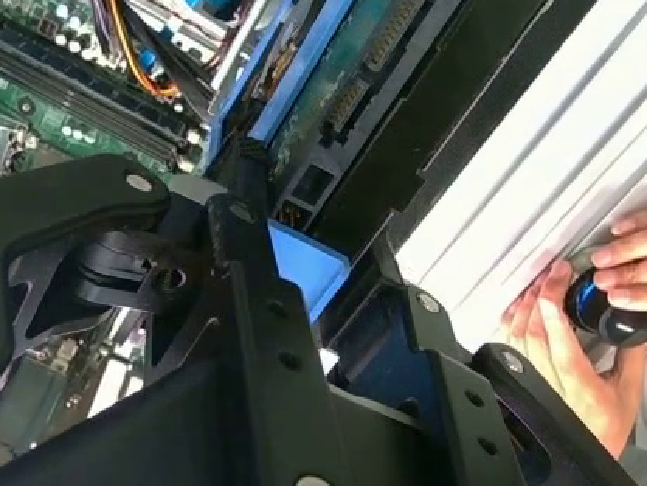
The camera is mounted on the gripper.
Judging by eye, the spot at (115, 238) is 10.1 cm from the camera.
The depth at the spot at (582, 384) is 46.5 cm.
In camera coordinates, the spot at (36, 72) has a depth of 36.8 cm.
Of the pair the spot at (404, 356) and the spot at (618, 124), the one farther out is the spot at (618, 124).
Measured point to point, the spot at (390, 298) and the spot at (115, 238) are 5.7 cm apart.
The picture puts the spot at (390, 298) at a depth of 12.9 cm.
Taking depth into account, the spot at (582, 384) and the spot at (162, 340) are 42.6 cm apart.
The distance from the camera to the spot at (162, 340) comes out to 10.7 cm.
